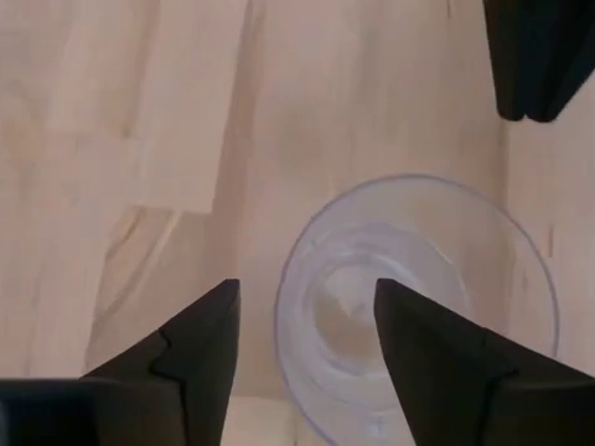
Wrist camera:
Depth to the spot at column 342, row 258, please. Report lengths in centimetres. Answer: I'd estimate 18.7 cm.
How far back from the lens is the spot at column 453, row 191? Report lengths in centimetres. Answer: 19.5 cm from the camera.
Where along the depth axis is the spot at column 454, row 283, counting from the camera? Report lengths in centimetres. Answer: Depth: 18.6 cm.
